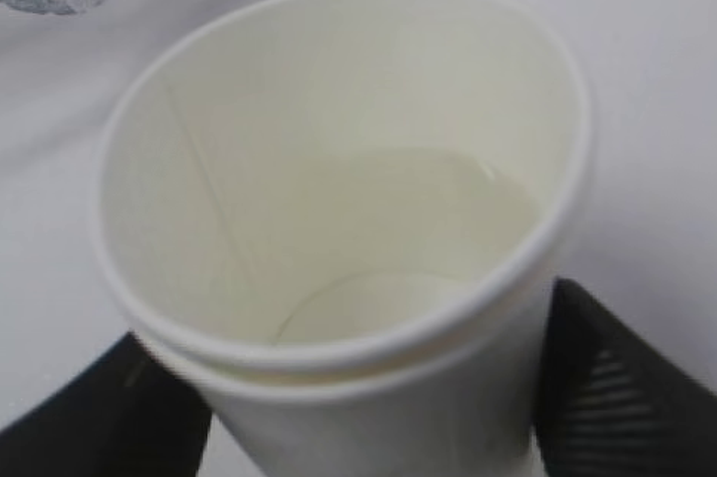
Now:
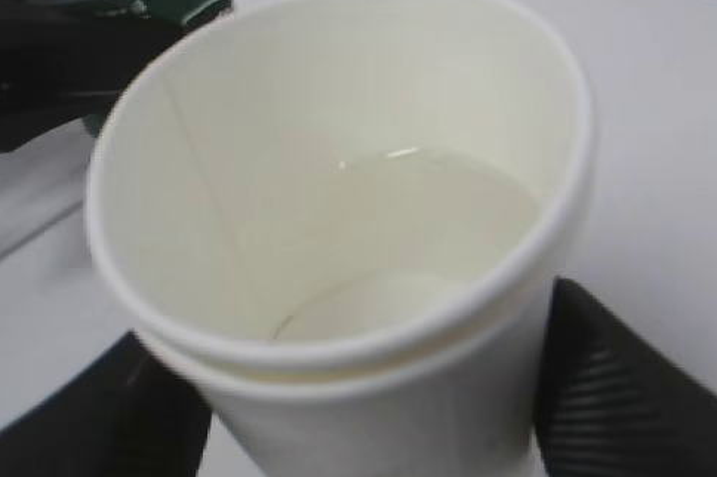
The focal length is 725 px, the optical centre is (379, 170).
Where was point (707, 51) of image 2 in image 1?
out of view
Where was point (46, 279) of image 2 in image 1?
hidden
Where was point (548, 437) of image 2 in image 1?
on the gripper
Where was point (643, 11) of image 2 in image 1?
out of view
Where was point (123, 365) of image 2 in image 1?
on the gripper
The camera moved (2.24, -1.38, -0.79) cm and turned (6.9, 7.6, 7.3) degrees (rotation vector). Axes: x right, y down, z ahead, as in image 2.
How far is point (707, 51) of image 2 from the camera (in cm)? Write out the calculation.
In image 1: out of view, so can't triangulate
Depth: about 29.2 cm
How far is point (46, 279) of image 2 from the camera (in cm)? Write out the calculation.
In image 1: hidden, so can't triangulate
Depth: about 28.0 cm
